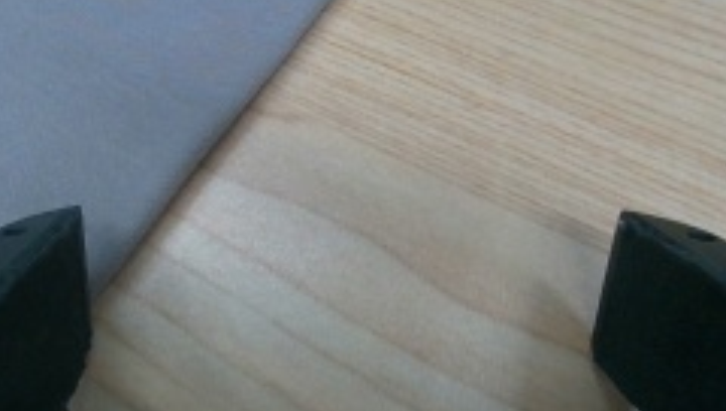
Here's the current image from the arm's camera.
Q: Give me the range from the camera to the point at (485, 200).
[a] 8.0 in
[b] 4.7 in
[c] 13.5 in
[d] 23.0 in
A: b
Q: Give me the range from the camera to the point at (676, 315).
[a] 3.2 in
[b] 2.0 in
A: a
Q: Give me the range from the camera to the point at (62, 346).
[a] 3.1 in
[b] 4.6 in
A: a
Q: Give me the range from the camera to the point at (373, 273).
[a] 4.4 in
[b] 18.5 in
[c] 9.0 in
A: a
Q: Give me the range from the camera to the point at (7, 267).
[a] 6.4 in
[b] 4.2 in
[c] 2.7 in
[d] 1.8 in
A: c
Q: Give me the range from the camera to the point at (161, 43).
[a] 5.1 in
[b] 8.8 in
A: a
